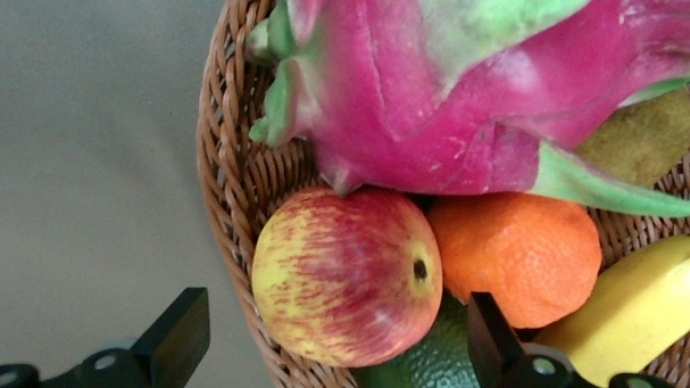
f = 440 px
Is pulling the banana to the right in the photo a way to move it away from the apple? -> yes
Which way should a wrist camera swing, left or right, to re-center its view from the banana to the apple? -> left
